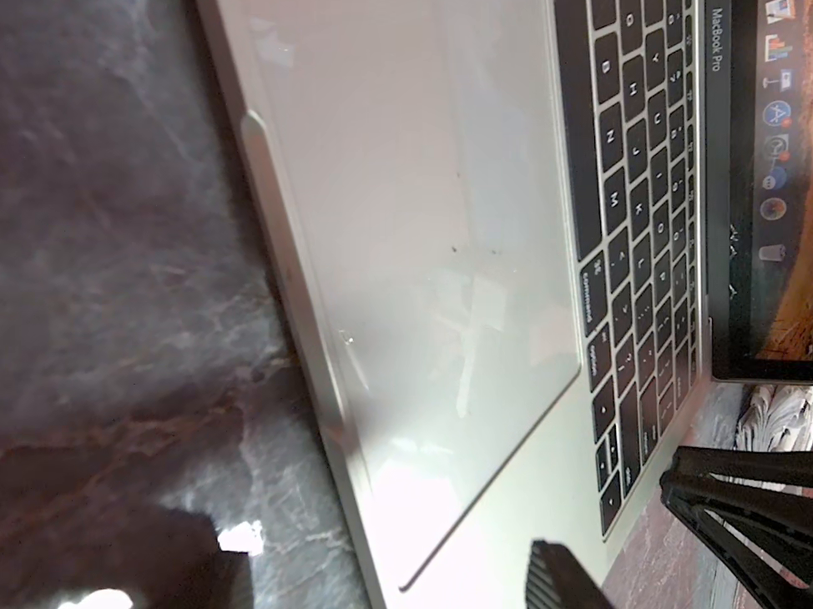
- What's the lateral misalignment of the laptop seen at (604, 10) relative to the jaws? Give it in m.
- Right 0.061 metres.
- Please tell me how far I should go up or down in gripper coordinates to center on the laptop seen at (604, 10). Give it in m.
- Up 0.074 metres.
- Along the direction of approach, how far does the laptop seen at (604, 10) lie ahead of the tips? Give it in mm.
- Around 109 millimetres.
